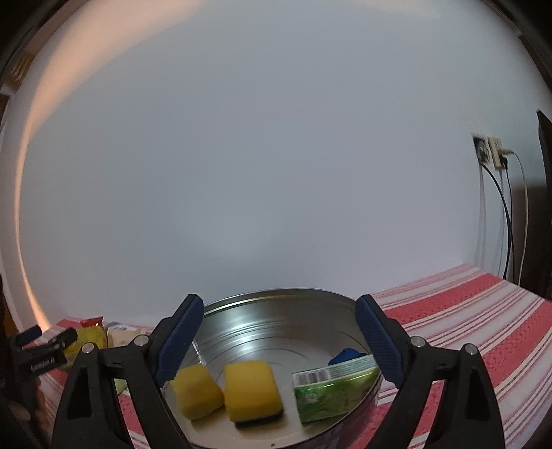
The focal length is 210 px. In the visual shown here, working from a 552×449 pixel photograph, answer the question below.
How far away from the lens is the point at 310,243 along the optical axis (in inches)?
12.81

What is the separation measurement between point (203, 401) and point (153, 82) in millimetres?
484

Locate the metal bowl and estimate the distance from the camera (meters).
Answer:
(276,294), 0.306 meters

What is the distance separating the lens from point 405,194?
0.302 meters

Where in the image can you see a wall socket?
(494,150)

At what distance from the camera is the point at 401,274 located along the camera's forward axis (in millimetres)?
340

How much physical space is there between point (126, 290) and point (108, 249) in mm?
99

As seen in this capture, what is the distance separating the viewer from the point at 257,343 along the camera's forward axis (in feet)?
0.956

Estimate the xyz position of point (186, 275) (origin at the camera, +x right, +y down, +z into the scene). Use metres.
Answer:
(-0.158, 0.072, 0.350)

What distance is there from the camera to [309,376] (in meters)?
0.151

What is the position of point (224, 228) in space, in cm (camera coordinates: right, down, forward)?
(-8.0, -1.1, 32.1)

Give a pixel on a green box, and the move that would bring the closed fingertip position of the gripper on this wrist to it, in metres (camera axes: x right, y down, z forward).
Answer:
(335,387), offset (0.048, 0.089, 0.008)

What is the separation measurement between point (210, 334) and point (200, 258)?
0.413 ft

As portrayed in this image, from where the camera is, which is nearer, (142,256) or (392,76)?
(392,76)

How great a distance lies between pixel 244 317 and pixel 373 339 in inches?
9.97

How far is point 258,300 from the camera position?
1.007ft

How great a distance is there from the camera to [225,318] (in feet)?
0.977

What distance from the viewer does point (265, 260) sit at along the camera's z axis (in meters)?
0.332
